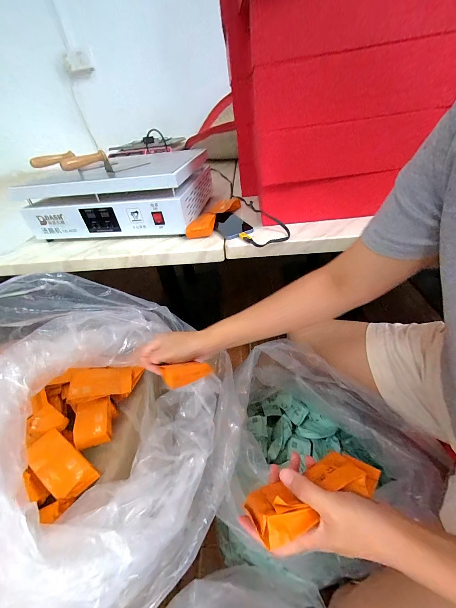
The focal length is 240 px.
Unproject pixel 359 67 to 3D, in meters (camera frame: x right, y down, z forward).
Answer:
(0.225, -0.403, 0.417)

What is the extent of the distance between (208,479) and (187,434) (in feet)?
0.26

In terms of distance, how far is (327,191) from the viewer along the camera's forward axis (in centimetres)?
52.4

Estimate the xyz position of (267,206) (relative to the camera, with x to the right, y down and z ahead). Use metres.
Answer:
(0.090, -0.219, 0.549)

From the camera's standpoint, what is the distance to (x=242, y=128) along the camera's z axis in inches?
27.39

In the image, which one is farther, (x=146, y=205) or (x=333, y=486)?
(x=146, y=205)

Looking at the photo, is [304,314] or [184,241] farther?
[184,241]

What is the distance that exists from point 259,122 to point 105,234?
431mm

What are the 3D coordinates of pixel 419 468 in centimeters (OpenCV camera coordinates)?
(38.2, 32.9, 48.8)

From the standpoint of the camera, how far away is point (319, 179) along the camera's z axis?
1.686ft

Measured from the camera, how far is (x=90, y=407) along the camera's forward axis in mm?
449

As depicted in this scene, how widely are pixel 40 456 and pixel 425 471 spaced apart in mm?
705

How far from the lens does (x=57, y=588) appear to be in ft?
0.73

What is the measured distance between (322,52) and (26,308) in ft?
2.04

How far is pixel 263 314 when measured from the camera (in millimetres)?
369

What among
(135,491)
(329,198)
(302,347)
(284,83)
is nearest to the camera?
(135,491)

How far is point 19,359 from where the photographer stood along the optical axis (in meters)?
0.34

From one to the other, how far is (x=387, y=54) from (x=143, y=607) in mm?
863

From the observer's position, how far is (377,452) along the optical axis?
53.5cm

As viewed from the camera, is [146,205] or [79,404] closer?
[79,404]

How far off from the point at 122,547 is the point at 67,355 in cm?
27.4

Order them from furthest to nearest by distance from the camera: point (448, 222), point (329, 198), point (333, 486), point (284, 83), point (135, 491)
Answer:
point (329, 198) > point (284, 83) > point (135, 491) > point (333, 486) > point (448, 222)

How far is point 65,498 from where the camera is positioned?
1.189 ft
